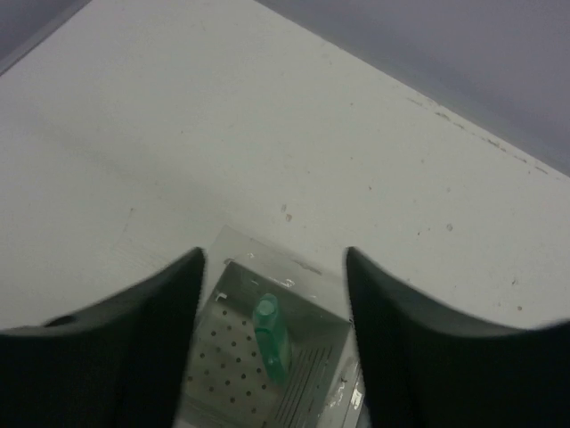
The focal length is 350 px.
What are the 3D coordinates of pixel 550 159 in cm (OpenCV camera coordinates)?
(35.1, -7.8, 46.3)

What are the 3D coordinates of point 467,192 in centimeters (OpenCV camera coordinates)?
(20.6, -2.9, 40.3)

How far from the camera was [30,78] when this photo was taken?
334 millimetres

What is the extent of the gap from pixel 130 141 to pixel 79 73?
0.308ft

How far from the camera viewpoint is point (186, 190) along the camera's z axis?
328 millimetres

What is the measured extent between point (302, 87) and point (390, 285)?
34.5 centimetres

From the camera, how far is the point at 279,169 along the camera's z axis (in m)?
0.358

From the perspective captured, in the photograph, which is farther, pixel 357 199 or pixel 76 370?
pixel 357 199

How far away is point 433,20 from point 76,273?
458mm

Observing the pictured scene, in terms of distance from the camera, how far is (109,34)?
0.373m

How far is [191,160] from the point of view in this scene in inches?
13.39

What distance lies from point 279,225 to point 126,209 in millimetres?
139

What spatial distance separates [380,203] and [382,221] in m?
0.020

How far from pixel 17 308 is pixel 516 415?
1.071 ft

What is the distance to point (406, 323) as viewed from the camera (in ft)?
0.264

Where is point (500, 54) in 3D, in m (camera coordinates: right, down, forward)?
(0.247, -0.190, 0.403)

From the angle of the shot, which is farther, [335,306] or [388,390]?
[335,306]

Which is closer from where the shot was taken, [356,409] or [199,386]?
[356,409]

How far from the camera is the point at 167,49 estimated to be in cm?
38.3

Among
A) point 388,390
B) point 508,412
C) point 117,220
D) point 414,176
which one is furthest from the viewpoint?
point 414,176

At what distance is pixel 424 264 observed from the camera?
35.6 cm

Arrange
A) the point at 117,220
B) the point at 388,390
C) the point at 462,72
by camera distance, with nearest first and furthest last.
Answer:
the point at 388,390, the point at 117,220, the point at 462,72

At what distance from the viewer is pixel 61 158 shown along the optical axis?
1.025ft
